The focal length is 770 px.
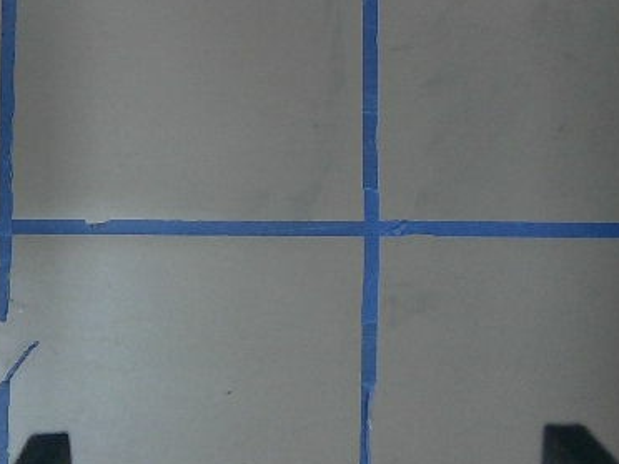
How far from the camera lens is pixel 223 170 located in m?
0.51

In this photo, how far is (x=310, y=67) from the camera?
0.51 metres

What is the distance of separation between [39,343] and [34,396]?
0.119 ft

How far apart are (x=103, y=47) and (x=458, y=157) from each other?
249mm

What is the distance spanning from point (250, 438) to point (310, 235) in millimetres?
142

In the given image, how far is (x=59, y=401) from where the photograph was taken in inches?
20.54

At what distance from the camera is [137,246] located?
0.52 m

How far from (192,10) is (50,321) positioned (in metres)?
0.23

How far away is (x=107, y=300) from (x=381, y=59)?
0.25 m

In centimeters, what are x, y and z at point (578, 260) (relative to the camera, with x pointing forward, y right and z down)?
(52.7, 17.7, 1.8)

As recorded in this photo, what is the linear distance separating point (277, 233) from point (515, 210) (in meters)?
0.16

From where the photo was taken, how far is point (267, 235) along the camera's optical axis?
518 millimetres

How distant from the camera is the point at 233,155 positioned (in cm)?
51.3

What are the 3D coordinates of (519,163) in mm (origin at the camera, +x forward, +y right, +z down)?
(520, 139, -46)

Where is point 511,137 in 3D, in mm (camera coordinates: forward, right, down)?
(519, 134, -63)

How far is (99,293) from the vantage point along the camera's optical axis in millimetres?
517

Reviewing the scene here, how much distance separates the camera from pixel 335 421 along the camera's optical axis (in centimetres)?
53.0

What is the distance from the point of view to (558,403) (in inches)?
21.03
